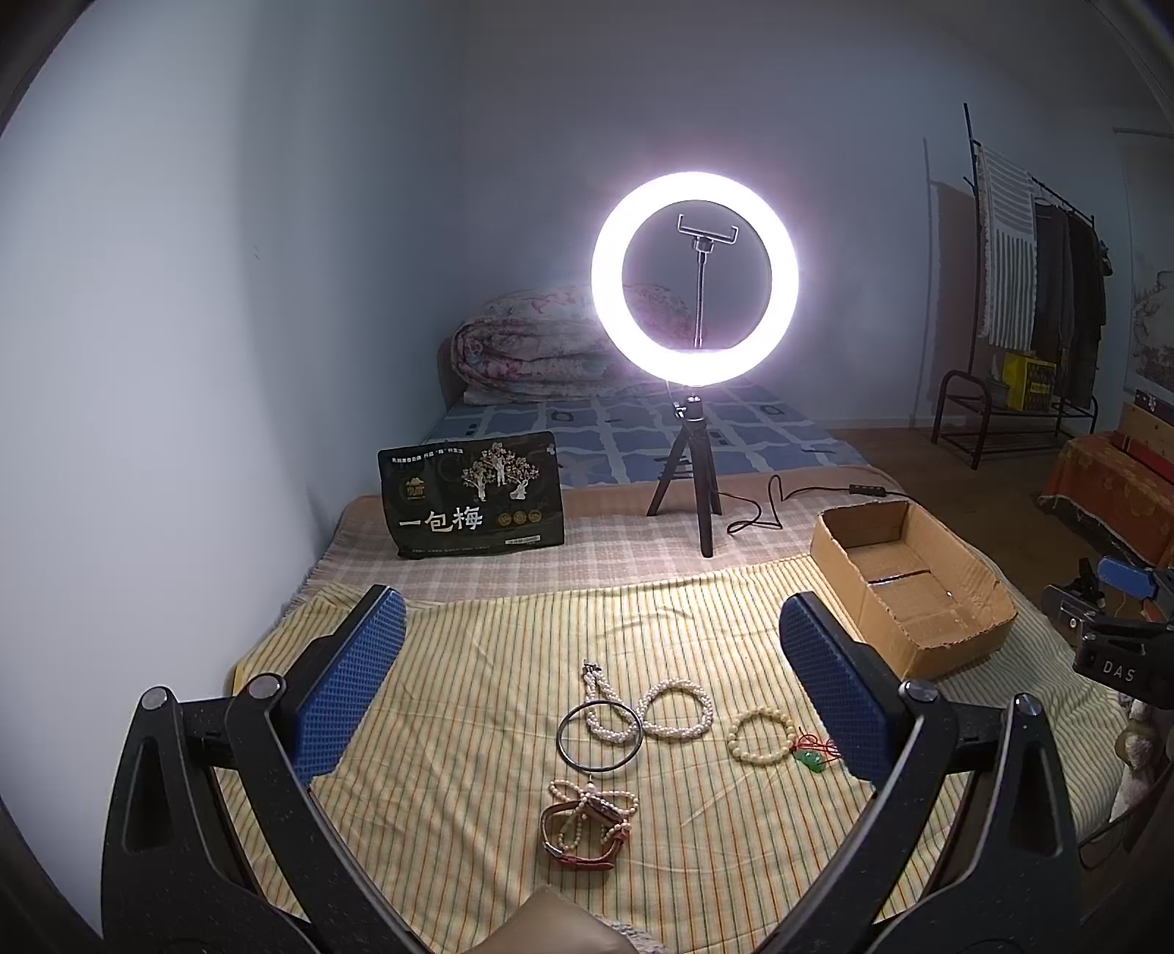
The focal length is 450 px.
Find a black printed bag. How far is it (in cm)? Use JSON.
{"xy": [454, 498], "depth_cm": 56.5}
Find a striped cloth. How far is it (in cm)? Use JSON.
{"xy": [434, 796], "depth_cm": 26.3}
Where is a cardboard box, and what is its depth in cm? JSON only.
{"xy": [927, 604], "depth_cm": 40.6}
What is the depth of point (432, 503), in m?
0.559
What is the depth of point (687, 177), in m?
0.421
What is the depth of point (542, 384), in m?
1.283
